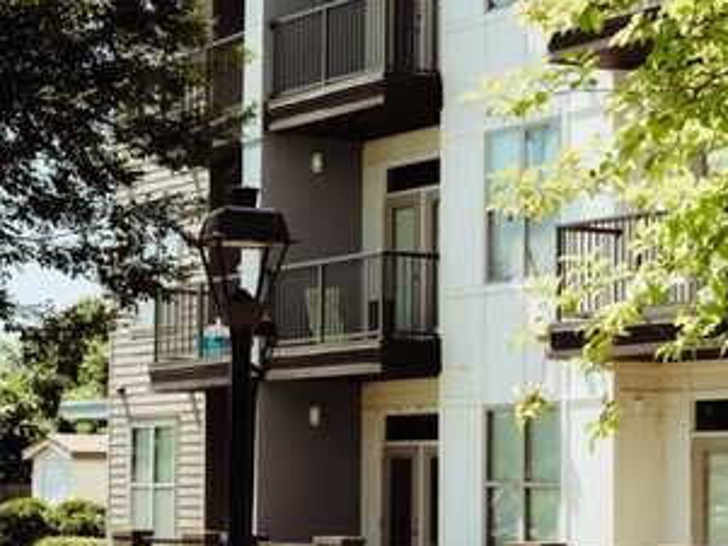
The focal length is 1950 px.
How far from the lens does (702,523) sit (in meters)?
24.2

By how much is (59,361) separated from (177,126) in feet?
8.22

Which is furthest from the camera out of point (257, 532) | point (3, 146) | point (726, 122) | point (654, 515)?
point (257, 532)

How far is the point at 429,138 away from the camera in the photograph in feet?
95.6

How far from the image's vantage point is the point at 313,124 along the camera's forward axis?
96.1ft

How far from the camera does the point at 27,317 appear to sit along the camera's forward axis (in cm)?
1641

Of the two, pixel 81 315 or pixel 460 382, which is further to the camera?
pixel 460 382

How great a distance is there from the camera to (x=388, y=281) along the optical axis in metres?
28.1

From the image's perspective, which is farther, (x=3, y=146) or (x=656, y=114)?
(x=3, y=146)

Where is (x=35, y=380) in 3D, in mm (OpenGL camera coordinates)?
(-13179, -4331, -79571)

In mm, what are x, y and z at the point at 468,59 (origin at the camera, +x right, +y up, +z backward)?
(1461, 3011, -27380)

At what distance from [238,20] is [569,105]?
34.1 feet

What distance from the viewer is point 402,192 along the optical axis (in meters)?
29.8

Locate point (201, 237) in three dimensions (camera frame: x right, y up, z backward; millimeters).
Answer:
(-904, 196, -11013)

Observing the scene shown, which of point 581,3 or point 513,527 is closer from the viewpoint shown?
point 581,3

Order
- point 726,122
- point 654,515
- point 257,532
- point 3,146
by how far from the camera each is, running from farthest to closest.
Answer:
point 257,532 > point 654,515 > point 3,146 > point 726,122

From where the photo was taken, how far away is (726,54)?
21.9 feet

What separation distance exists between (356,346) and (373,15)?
16.5 feet

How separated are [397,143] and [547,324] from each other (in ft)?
71.7

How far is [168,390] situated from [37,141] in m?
16.5

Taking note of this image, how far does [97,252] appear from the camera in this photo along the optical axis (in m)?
16.5

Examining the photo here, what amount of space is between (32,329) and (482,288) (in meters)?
11.3

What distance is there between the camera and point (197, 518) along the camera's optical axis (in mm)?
32701
